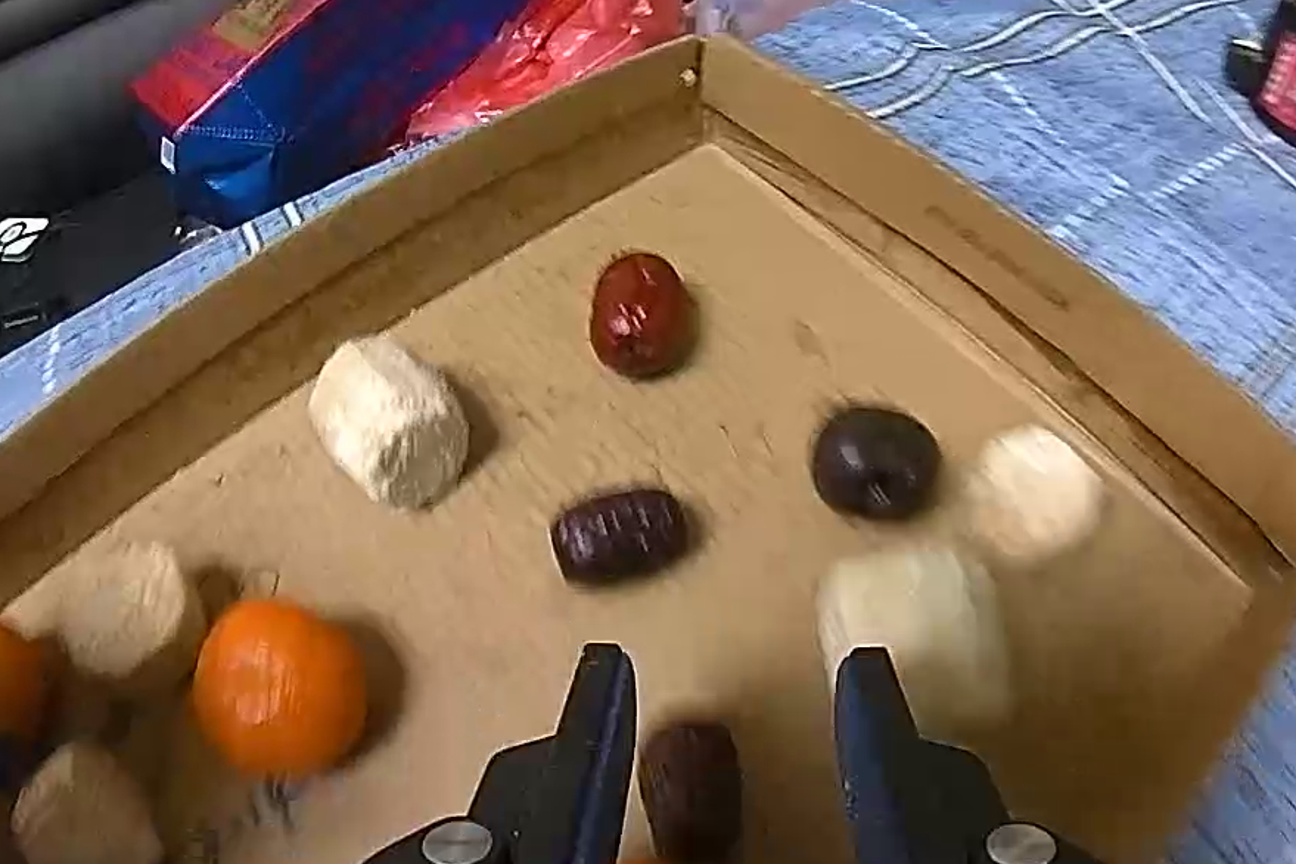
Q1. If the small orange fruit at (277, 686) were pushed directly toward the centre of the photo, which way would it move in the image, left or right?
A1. right

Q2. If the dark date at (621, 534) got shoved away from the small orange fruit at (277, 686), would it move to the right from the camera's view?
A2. yes

